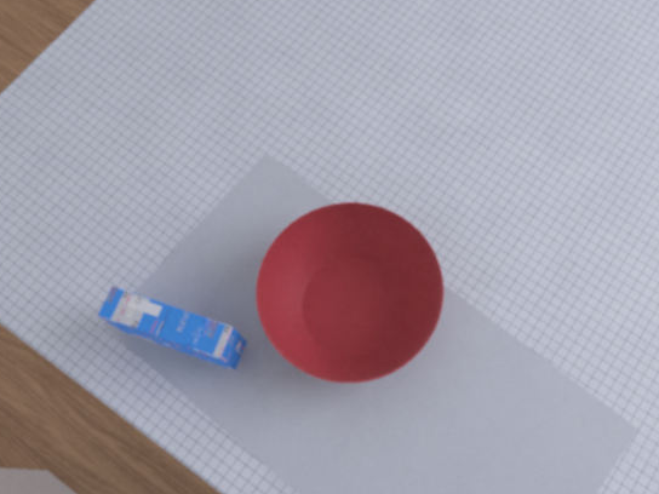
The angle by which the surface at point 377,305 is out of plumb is 90°.
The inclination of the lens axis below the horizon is 70°.
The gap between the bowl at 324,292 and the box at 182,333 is 2.5 centimetres.
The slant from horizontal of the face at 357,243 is 47°.
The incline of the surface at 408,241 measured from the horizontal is 66°.
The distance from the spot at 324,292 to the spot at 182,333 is 15.1 centimetres.
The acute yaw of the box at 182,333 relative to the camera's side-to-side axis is 20°.
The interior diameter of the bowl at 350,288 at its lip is 17.5 centimetres.
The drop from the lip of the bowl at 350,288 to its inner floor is 6.3 centimetres.
